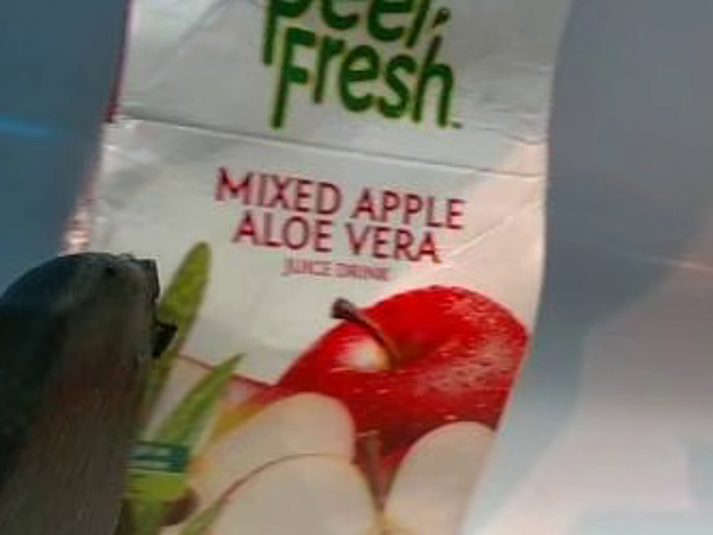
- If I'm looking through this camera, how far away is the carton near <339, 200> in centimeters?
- 12 centimeters.
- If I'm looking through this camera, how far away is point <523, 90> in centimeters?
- 12 centimeters.
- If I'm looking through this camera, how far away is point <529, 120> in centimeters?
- 12 centimeters.
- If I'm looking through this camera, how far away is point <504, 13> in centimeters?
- 12 centimeters.
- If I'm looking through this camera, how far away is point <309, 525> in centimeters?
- 13 centimeters.
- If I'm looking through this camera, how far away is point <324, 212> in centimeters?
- 12 centimeters.
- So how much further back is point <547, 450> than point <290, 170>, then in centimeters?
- 7 centimeters.
